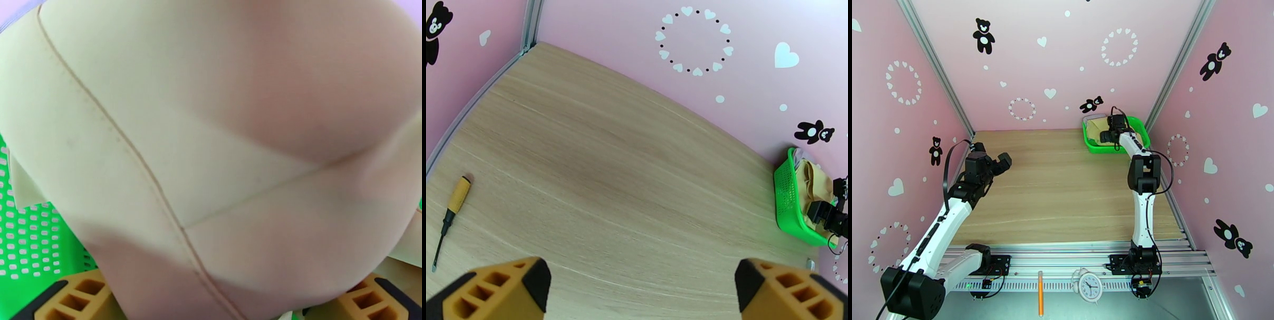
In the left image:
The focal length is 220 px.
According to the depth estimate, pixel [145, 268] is 3.3in from the camera.
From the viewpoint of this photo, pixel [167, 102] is 4.0in away.
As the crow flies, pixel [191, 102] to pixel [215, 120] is 0.6in.
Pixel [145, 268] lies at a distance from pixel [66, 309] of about 1.7in.
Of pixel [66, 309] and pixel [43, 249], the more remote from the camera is pixel [43, 249].
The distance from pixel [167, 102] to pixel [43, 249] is 5.7in.
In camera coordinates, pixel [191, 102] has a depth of 4.0in.
